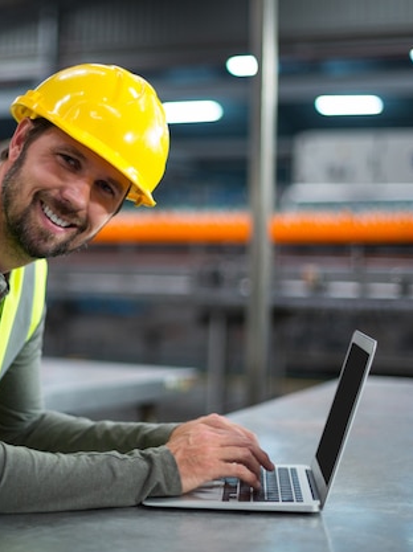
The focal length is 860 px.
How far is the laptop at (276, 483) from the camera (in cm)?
114.2
